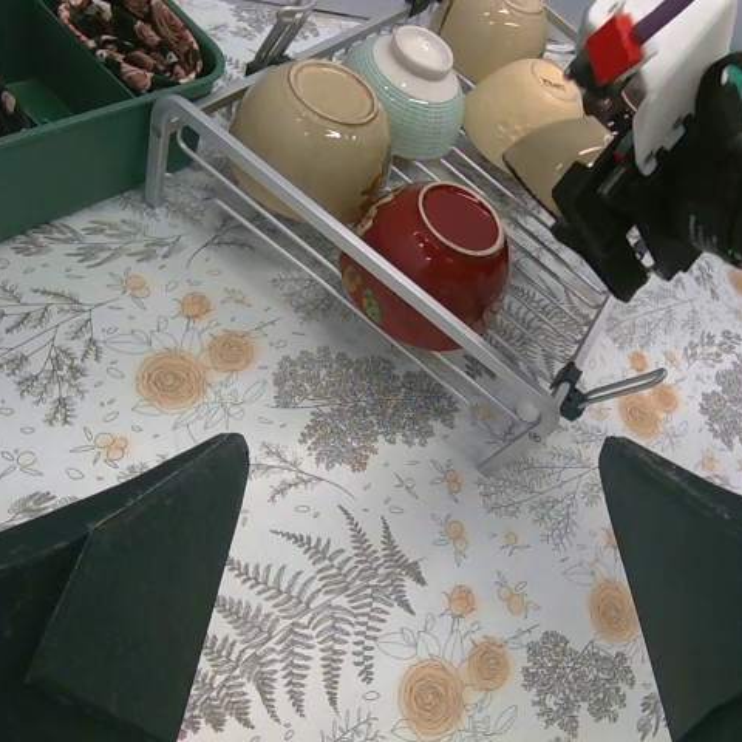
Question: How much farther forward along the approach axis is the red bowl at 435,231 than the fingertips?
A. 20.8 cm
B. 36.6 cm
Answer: A.

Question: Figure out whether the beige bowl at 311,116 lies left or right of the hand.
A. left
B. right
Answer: A.

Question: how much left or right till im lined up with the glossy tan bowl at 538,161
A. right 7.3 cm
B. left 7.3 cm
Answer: A.

